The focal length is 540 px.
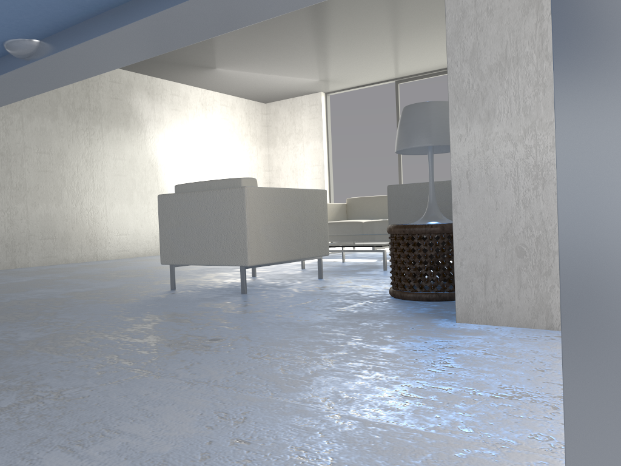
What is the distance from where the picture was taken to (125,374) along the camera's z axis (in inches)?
56.6

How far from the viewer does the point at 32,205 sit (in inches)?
241

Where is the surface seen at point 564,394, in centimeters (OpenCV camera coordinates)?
(26, 16, 54)

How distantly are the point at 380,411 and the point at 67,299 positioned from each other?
2.50 m

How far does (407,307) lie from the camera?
232 cm

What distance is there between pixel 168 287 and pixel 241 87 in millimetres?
5505

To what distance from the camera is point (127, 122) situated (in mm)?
7175

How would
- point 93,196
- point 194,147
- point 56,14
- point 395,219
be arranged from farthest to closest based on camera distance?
point 194,147 > point 93,196 > point 395,219 > point 56,14

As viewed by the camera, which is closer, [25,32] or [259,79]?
[25,32]

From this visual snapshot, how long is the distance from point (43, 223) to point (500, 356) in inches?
236

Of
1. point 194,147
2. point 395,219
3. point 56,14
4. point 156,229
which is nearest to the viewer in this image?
point 56,14

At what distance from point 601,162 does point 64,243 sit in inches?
265

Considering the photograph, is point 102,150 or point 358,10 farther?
point 102,150

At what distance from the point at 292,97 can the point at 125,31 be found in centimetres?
845

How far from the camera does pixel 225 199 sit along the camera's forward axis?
3016 mm

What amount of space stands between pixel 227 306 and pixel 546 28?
5.73 feet

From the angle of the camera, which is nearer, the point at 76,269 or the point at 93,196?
the point at 76,269

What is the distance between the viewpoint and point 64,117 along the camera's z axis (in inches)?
254

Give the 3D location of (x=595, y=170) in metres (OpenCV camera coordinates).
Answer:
(0.27, -0.06, 0.52)

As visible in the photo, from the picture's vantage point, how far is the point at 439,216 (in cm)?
260

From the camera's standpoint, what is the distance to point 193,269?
16.0 feet

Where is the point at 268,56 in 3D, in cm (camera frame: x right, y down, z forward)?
(-53, -224, 681)

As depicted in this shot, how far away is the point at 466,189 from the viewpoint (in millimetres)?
1901
